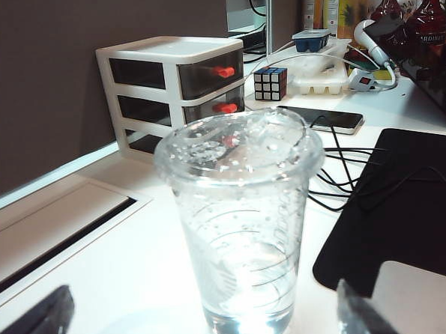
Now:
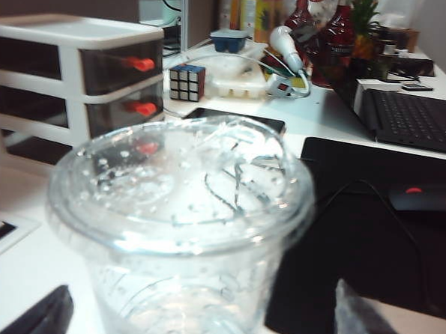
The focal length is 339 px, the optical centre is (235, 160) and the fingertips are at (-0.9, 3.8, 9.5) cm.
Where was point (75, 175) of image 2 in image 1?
[168, 147]
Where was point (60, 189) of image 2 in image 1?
[160, 154]
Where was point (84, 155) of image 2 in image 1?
[175, 135]
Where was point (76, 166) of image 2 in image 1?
[169, 142]
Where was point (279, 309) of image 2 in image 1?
[326, 265]
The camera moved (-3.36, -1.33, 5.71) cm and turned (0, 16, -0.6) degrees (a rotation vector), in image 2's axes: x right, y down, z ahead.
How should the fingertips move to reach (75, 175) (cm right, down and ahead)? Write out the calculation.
Match in image 1: (168, 147)
Lens distortion: small
With the camera's turn undone = (168, 147) rotated by (0, -16, 0.6) degrees = (61, 144)
Disparity in y = 144 - 175 = -31 px
Pixels from centre = 144 - 160 = -16 px
Depth = (focal length * move down - pixels from centre * move ahead) / disparity = (339 * (-1.33) - (-16) * 5.71) / (-31) = (-450.87 - (-91.36)) / (-31) = -359.51 / (-31) = 11.6 cm
Right of the camera = (x - centre x) * depth / focal length = (75 - 235) * 11.6 / 339 = -5.5 cm
Down from the camera = (y - centre y) * depth / focal length = (175 - 160) * 11.6 / 339 = 0.5 cm
From the fingertips = (right, down, depth) - fingertips = (-5.5, 0.5, 11.6) - (-0.9, 3.8, 9.5) = (-4.6, -3.3, 2.1) cm
Is that point where the fingertips would close? no
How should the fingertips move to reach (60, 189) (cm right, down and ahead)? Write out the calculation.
Match in image 1: (160, 154)
Lens distortion: small
With the camera's turn undone = (160, 154) rotated by (0, -16, 0.6) degrees = (51, 152)
Disparity in y = 152 - 189 = -37 px
Pixels from centre = 152 - 160 = -8 px
Depth = (focal length * move down - pixels from centre * move ahead) / disparity = (339 * (-1.33) - (-8) * 5.71) / (-37) = (-450.87 - (-45.68)) / (-37) = -405.19 / (-37) = 11.0 cm
Right of the camera = (x - centre x) * depth / focal length = (60 - 235) * 11.0 / 339 = -5.7 cm
Down from the camera = (y - centre y) * depth / focal length = (189 - 160) * 11.0 / 339 = 0.9 cm
From the fingertips = (right, down, depth) - fingertips = (-5.7, 0.9, 11.0) - (-0.9, 3.8, 9.5) = (-4.8, -2.9, 1.5) cm
Is that point where the fingertips would close? no
